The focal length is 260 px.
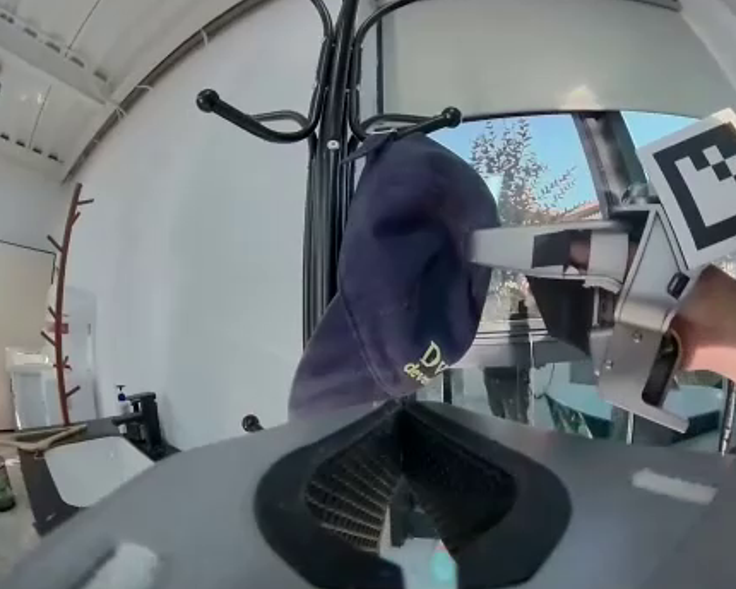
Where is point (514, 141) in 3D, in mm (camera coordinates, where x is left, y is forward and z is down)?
(-452, 653, -482)

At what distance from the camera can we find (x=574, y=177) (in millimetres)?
581

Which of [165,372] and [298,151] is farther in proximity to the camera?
[165,372]

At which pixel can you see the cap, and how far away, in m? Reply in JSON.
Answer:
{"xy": [401, 274], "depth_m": 0.153}

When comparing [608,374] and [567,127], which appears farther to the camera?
[567,127]

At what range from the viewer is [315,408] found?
160mm

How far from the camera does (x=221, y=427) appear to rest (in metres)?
0.58

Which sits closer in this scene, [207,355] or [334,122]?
[334,122]

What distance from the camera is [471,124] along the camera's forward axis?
706 mm

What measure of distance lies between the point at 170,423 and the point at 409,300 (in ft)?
3.00

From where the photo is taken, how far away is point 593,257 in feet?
0.37

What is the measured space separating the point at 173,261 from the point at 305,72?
692 mm

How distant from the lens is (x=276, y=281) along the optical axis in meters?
0.55

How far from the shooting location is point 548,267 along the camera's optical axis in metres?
0.13

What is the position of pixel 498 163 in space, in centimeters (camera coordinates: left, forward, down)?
(-39.4, 66.9, -40.0)

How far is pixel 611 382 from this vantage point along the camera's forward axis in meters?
0.11

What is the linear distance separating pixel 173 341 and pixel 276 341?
40.7 centimetres

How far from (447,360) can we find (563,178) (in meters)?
0.77
